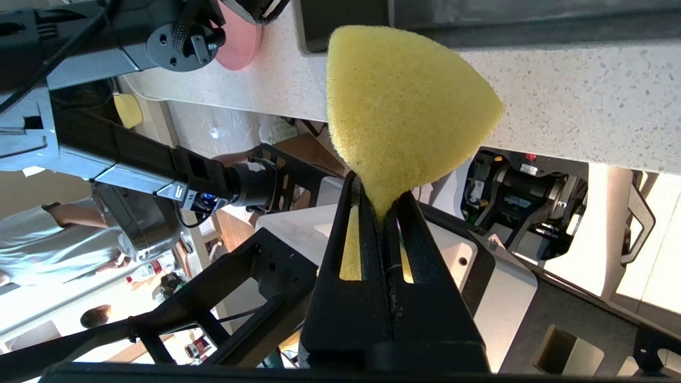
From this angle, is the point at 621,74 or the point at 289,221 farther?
the point at 289,221

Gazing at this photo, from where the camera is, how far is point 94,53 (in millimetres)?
333

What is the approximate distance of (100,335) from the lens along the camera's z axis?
257 millimetres

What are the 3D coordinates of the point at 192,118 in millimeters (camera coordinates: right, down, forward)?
(-1367, -669, 3079)

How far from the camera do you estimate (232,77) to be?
67.3 centimetres

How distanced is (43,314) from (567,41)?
426.7 cm

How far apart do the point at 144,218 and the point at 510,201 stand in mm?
1228

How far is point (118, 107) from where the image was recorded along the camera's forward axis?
3.780 feet

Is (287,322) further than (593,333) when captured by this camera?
No

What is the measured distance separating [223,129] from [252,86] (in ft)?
7.316

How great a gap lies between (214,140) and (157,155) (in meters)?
2.535

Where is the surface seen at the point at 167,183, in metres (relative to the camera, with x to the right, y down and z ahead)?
(-0.263, -0.013, 0.506)

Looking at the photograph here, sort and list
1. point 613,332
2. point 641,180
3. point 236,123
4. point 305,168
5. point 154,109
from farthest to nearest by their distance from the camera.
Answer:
point 236,123 > point 154,109 > point 641,180 > point 305,168 > point 613,332

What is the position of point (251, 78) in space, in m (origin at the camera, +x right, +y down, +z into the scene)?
(-0.169, -0.207, 0.625)

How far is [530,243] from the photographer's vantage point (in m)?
1.093

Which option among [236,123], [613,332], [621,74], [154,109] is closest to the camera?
[621,74]

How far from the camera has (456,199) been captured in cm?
116.4

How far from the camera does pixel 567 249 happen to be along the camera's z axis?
987mm

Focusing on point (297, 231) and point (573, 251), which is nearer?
point (297, 231)

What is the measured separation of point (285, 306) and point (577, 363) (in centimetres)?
35.1

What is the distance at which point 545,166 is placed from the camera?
98.9 cm

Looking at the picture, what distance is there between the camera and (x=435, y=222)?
1.646 feet

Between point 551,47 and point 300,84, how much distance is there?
351 millimetres
